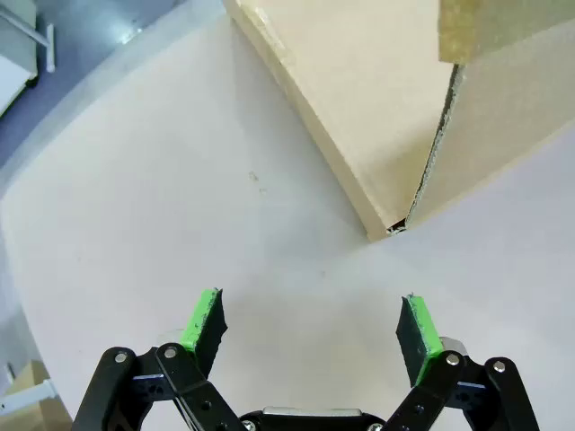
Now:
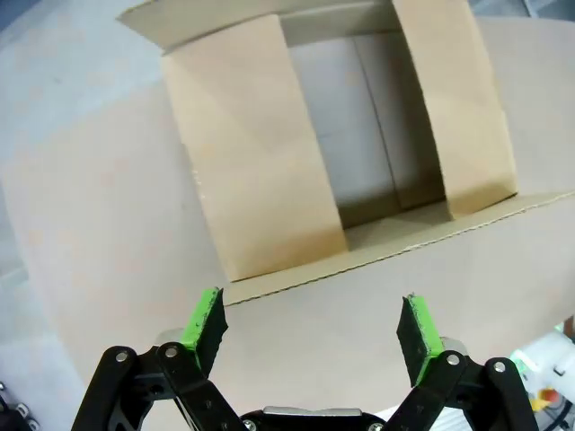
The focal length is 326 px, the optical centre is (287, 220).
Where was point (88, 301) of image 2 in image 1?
hidden
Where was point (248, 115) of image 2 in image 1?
out of view
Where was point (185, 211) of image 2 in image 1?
[256, 178]
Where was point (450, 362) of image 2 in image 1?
on the gripper
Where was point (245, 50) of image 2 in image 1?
out of view
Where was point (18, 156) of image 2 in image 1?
[18, 176]
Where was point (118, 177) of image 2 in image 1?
[143, 157]
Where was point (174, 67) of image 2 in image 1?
out of view
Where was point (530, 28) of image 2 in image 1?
out of view
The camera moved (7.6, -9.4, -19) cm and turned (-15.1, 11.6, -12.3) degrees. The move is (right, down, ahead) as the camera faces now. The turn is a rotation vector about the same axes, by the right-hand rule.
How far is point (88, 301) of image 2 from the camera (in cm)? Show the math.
In image 1: hidden, so can't triangulate
Estimated depth ≈ 42.8 cm
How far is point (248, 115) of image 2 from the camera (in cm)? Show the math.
In image 1: out of view, so can't triangulate
Estimated depth ≈ 29.2 cm
